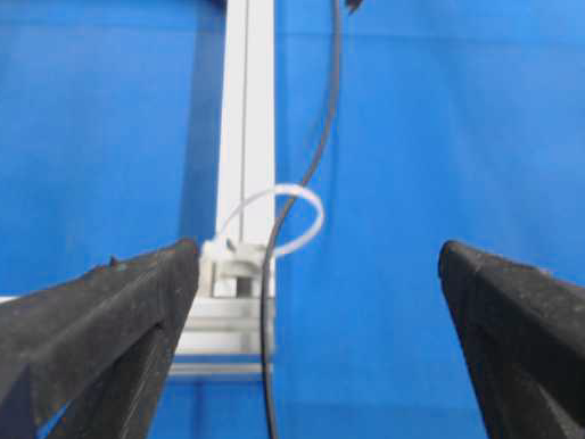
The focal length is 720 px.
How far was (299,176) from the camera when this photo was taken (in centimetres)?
43.3

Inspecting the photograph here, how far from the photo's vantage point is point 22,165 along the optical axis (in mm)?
416

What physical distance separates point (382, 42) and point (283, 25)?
0.072 meters

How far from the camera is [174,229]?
1.318 feet

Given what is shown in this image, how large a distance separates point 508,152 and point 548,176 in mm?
30

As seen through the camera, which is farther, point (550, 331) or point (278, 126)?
point (278, 126)

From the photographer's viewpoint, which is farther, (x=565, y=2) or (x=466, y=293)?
(x=565, y=2)

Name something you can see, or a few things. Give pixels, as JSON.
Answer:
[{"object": "wire", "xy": [327, 133]}]

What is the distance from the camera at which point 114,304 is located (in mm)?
106

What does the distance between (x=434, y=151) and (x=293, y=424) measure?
0.208 m

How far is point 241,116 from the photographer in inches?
16.91

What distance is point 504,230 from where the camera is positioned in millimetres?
424

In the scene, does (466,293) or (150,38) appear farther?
(150,38)

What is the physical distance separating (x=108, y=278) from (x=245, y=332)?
0.749ft

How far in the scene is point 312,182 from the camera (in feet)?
1.425

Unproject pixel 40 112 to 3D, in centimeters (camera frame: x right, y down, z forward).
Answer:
(-15.3, -6.5, 44.3)

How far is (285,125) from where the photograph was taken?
457 mm

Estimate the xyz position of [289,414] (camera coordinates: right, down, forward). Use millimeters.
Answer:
(-1, 92, 340)
